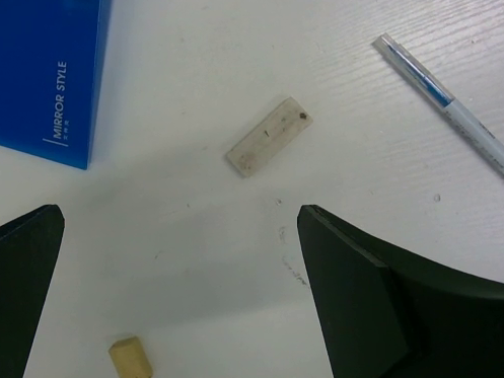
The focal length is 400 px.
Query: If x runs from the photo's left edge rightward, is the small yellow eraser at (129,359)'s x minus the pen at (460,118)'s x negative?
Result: Yes
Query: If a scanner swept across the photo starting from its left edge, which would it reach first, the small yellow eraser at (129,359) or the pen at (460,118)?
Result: The small yellow eraser
